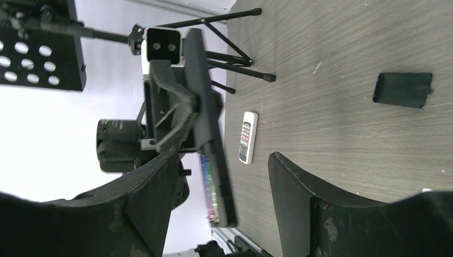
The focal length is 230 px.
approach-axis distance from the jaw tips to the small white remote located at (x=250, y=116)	32.0 cm
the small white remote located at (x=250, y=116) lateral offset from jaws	Right 6.1 cm
